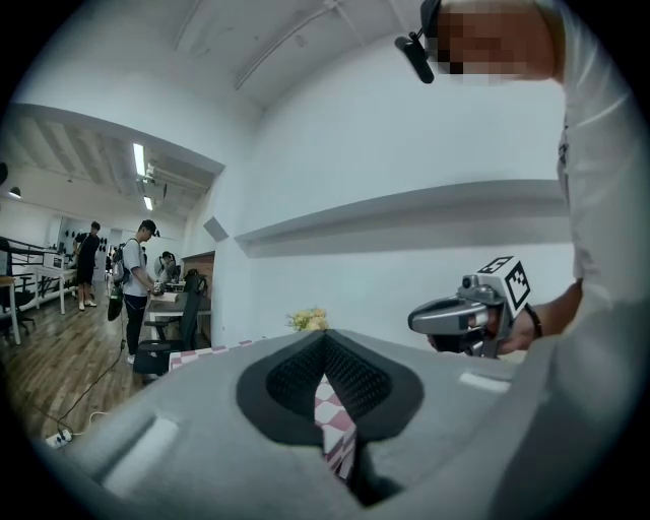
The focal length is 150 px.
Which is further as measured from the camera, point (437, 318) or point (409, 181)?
point (409, 181)

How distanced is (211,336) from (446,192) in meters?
2.024

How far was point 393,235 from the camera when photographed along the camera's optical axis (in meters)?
0.580

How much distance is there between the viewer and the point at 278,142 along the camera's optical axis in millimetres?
954

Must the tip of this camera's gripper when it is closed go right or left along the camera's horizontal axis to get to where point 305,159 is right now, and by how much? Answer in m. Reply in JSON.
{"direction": "left", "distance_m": 0.116}

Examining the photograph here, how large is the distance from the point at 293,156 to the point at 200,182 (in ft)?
9.911

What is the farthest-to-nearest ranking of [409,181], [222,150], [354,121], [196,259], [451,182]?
[196,259], [222,150], [354,121], [409,181], [451,182]

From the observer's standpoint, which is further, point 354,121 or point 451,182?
point 354,121

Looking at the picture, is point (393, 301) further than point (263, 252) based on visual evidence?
No

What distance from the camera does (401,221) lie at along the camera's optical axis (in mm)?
565

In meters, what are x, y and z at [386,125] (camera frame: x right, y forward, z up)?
(0.243, 0.474, 0.534)

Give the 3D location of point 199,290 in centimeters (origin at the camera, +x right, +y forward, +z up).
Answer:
(-109.3, 109.6, -28.0)

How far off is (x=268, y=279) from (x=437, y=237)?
1005 mm

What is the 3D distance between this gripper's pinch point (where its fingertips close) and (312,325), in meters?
0.559

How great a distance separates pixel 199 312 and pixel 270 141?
72.21 inches

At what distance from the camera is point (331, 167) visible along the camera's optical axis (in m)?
0.607

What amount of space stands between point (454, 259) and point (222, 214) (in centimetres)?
146.8

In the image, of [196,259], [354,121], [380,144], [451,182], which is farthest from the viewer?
[196,259]

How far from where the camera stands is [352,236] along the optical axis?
68.9cm

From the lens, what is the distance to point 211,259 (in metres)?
2.120

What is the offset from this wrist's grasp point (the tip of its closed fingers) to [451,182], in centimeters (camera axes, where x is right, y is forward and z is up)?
(34.7, 22.5, 27.0)

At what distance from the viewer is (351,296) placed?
0.654 metres

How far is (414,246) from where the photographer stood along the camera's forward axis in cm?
52.5

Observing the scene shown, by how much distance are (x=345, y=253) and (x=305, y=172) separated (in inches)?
17.92

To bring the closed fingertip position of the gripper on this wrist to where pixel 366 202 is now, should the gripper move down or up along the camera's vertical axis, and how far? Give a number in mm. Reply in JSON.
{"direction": "up", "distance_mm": 253}

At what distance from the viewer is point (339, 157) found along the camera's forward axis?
1.924 feet

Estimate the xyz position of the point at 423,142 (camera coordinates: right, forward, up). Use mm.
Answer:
(326, 389, 390)
